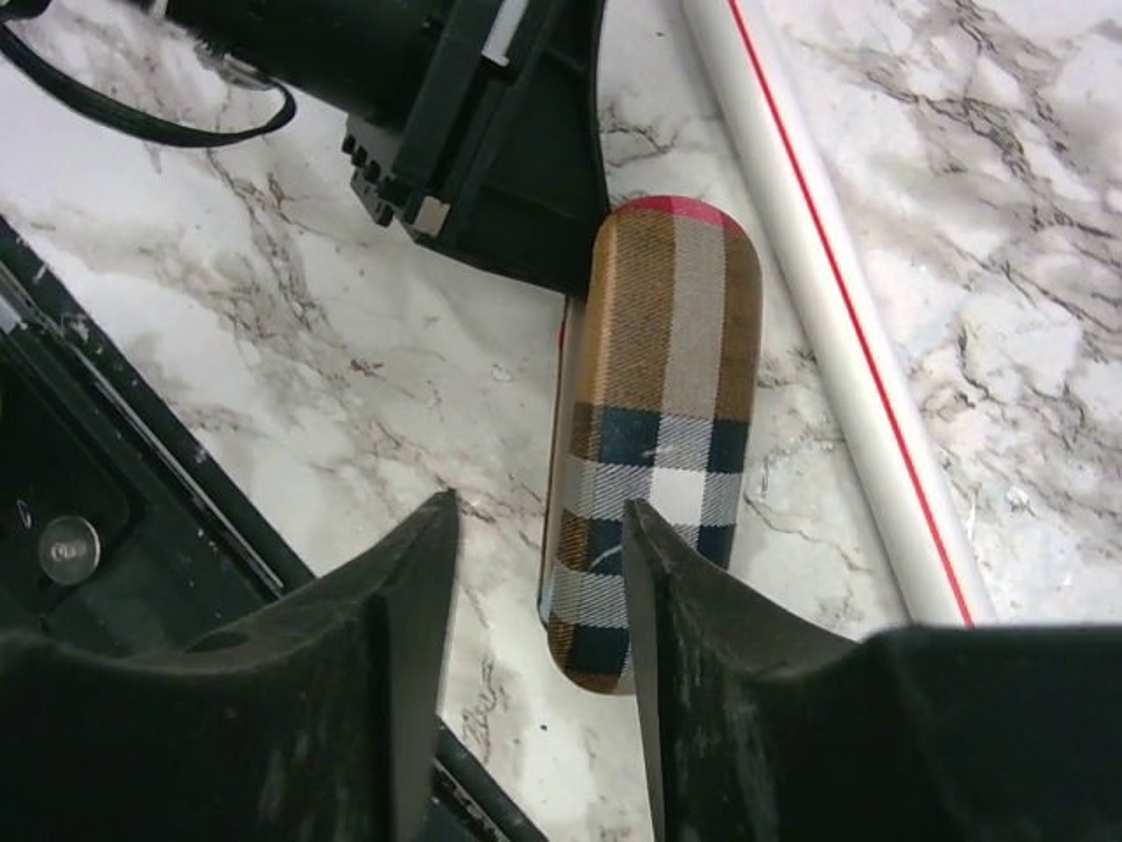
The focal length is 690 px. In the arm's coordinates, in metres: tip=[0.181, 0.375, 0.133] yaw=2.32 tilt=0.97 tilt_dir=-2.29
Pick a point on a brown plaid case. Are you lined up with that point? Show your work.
Brown plaid case: at (656, 399)
Where the gripper would land if it went straight down: (578, 508)
Offset right in the image ~ 0.024 m
Offset up in the image ~ 0.032 m
Image right, in the arm's axes = (cos(yaw), sin(yaw)) = (cos(2.32), sin(2.32)) = (-0.681, 0.732)
Image up, in the arm's axes = (-sin(yaw), cos(yaw)) = (-0.732, -0.681)
Move = offset right * image right + offset up * image up = 0.024 * (-0.681, 0.732) + 0.032 * (-0.732, -0.681) = (-0.040, -0.004) m
Target = tip + move = (0.181, 0.375) + (-0.040, -0.004) = (0.141, 0.371) m
Length of the move = sqrt((-0.040)**2 + (-0.004)**2) = 0.040 m
Lined up (within 0.02 m)? 0.040 >= 0.02, so no
